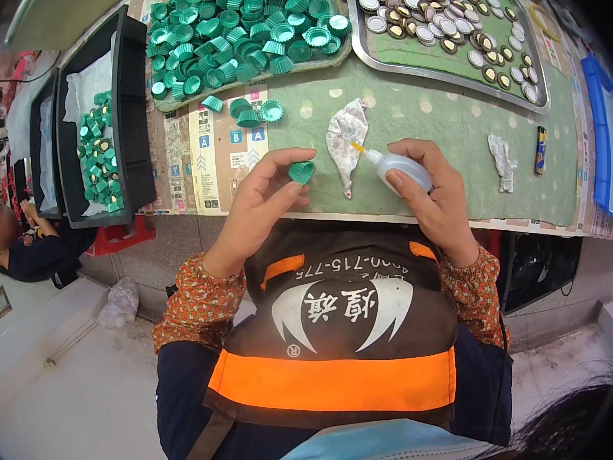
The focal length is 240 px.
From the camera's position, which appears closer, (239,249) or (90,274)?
(239,249)

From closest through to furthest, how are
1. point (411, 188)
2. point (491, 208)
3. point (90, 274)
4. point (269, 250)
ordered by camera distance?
1. point (411, 188)
2. point (491, 208)
3. point (269, 250)
4. point (90, 274)

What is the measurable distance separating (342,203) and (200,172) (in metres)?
0.233

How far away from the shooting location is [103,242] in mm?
930

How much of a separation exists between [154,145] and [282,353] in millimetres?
410

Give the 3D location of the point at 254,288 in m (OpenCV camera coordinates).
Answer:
(-0.110, 0.126, 0.488)

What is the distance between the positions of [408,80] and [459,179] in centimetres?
16.1

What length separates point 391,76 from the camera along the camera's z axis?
10.04 inches

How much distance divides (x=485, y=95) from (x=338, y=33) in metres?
0.228

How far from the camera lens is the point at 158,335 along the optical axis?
0.982 feet

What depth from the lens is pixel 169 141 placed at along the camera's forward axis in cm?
34.9

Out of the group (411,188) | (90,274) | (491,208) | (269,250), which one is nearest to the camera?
(411,188)

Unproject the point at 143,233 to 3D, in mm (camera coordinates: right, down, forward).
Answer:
(-1069, 24, 1285)

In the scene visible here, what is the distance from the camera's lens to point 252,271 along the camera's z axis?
0.503 m

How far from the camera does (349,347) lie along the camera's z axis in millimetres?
224

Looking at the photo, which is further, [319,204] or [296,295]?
[319,204]

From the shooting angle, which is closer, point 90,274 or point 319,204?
point 319,204

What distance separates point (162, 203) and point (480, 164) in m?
0.549

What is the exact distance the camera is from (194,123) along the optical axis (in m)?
0.328

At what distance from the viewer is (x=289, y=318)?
25.1cm

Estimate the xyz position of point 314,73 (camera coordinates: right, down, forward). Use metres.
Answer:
(0.015, -0.214, 0.274)

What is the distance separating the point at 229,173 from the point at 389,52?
301 millimetres

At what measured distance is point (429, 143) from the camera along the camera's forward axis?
20.3 cm
